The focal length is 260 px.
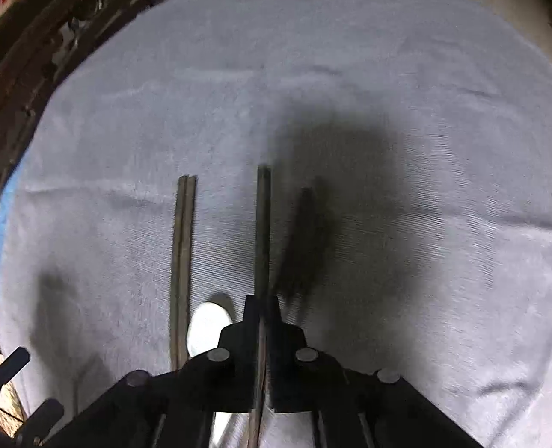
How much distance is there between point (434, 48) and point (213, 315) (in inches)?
13.49

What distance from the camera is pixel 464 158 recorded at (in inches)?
6.84

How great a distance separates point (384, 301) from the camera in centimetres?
16.8

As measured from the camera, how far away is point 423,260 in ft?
0.549

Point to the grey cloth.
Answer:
(339, 61)

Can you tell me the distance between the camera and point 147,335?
0.198 m

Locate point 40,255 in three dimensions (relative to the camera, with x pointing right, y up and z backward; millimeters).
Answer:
(-325, -40, -253)

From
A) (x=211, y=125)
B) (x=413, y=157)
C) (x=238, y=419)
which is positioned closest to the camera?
(x=238, y=419)

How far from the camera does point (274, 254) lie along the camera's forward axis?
190 millimetres

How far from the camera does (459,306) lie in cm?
15.4

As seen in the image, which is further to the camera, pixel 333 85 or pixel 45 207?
pixel 45 207

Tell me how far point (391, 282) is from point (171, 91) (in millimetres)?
285

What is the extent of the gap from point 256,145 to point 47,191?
322mm

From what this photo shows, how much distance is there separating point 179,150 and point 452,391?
12.49 inches

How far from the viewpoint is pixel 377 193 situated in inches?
7.26

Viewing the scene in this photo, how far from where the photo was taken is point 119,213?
0.757 ft

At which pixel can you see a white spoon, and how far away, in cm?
(206, 328), 18.1 cm

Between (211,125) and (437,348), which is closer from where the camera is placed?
(437,348)

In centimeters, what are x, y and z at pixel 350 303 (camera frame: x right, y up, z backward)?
(5.3, -5.5, -17.3)

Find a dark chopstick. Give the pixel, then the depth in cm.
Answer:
(263, 232), 19.5 cm
